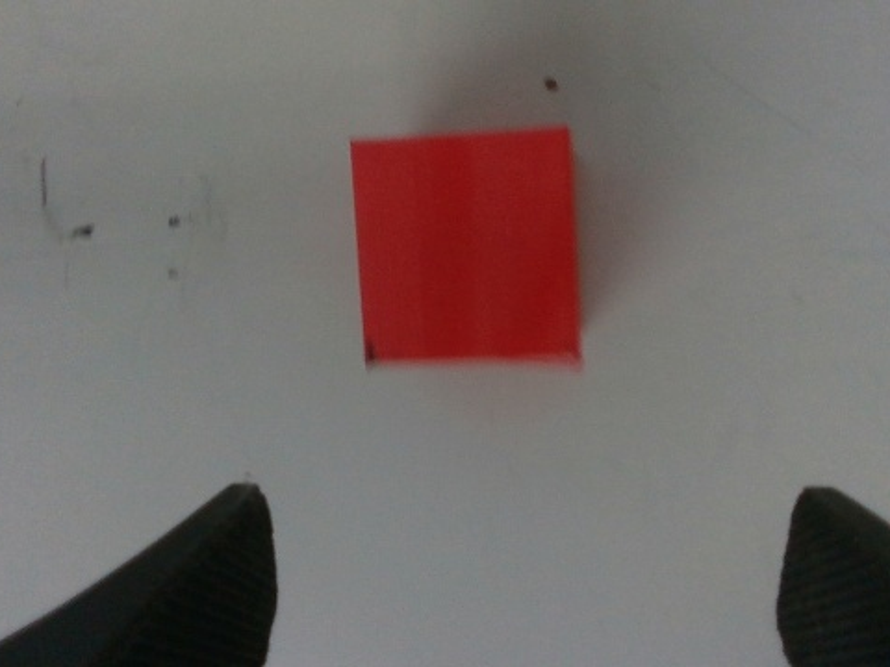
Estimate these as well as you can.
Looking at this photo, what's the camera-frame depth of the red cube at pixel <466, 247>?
18.4 cm.
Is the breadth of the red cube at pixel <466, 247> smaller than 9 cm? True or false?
True.
